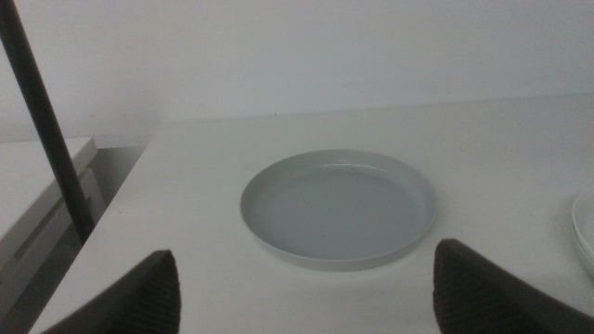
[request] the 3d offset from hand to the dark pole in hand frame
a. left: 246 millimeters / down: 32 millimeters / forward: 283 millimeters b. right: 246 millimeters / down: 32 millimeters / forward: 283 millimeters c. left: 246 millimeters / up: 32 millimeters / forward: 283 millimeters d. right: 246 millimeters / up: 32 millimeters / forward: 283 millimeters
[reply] c
